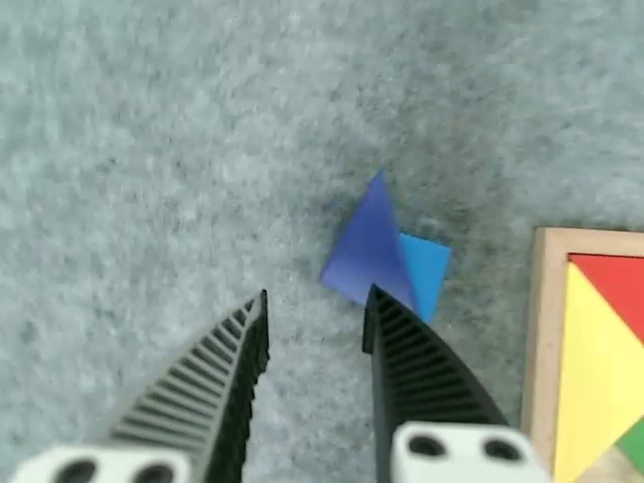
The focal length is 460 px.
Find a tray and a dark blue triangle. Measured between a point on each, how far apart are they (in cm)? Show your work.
Tray: at (544, 333), depth ≈ 18.4 cm
Dark blue triangle: at (369, 248), depth ≈ 17.4 cm
Gap in the image plane ≈ 7.9 cm
Depth gap = 18.4 - 17.4 = 1.0 cm
Total distance = sqrt(gap in the image plane^2 + depth gap^2) = sqrt(7.9^2 + 1.0^2) = 8.0 cm
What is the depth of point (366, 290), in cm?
17.5
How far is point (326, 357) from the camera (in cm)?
18.6
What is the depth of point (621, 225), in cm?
19.5
